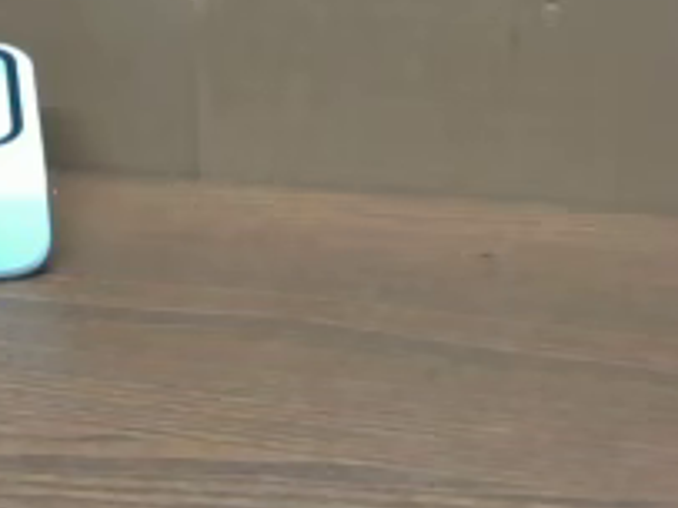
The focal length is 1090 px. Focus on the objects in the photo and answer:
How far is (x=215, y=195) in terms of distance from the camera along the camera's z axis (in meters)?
0.631

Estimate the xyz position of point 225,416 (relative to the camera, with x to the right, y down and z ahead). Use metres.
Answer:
(-0.047, 0.065, 0.437)

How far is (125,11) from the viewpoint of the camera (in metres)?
0.613

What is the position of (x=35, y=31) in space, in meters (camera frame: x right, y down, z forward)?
(-0.182, -0.132, 0.626)

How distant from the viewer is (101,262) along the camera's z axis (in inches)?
21.59

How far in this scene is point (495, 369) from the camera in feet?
1.564

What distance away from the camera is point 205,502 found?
38.8cm

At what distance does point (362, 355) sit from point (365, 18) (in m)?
0.210

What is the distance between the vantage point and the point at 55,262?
1.793 ft

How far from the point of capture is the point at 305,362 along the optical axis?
18.71 inches

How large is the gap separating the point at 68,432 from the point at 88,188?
0.791ft

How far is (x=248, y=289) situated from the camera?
53.2cm

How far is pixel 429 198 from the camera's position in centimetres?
63.5

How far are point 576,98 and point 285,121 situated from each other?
161 mm

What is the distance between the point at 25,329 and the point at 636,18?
34.8 centimetres

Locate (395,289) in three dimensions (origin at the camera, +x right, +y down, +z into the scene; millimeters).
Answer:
(26, 17, 534)

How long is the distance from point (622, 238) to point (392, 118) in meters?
0.140
